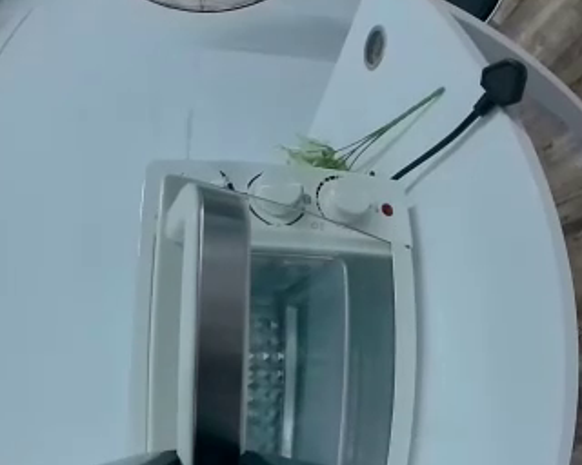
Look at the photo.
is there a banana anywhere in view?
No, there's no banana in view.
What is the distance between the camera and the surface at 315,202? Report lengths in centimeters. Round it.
26
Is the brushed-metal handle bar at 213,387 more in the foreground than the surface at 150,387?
yes
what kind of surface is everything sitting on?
Everything is sitting on a smooth white tabletop with a curved edge.
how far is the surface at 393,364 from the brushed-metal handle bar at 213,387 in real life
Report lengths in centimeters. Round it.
21
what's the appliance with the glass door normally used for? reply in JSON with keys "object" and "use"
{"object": "toaster oven", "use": "baking, toasting or heating food"}
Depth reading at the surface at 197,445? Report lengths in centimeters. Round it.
7
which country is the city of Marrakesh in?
Marrakesh is in Morocco.
